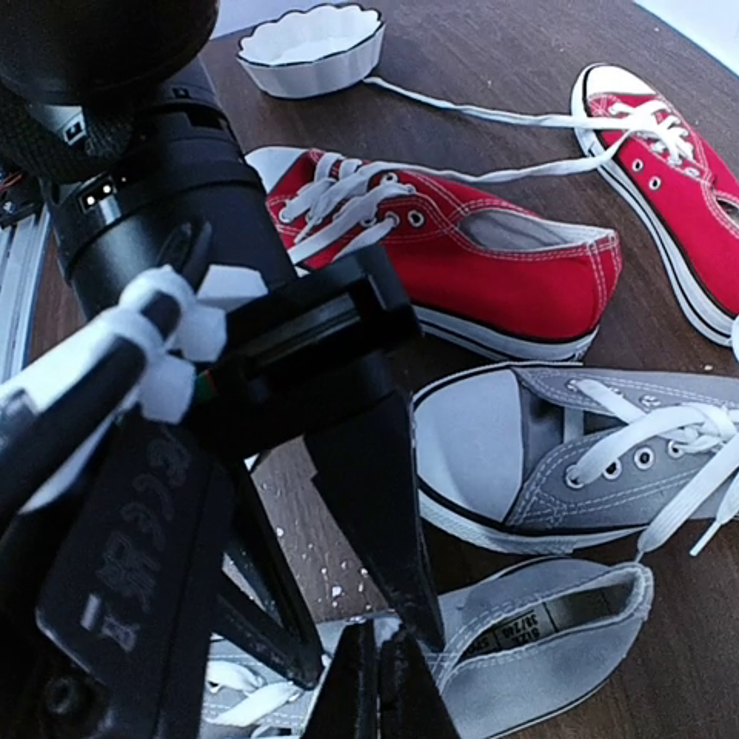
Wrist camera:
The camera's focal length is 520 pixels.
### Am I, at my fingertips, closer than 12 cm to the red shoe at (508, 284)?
Nope

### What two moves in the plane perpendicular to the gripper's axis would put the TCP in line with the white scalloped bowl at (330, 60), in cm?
You'd go 3.7 cm left and 16.6 cm up.

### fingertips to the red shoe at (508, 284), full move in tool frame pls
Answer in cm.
Go 6.4 cm right, 2.6 cm up and 17.7 cm forward.

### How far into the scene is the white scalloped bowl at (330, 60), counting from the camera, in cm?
38.4 cm.

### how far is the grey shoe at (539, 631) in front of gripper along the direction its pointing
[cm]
5.0 cm or so.

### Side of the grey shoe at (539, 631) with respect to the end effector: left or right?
Right, judging by the image.

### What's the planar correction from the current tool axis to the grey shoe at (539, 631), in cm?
Move 5.8 cm right and 6.5 cm down.

